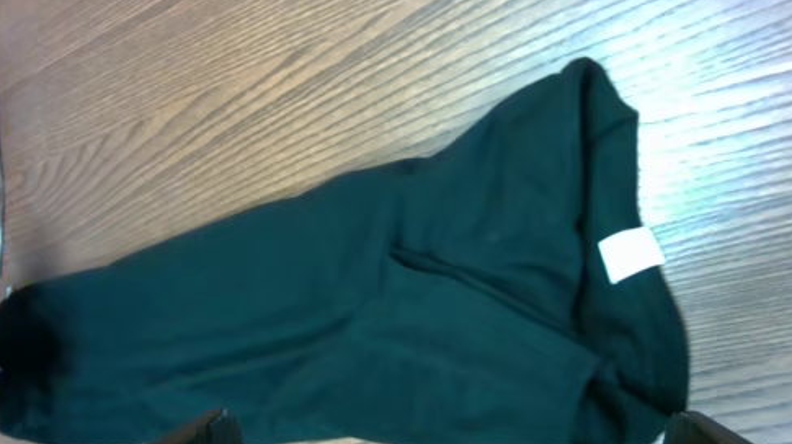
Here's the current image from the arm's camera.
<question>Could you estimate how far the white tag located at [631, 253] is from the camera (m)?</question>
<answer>0.32m.</answer>
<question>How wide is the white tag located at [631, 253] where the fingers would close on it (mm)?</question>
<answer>It's about 33mm across.</answer>
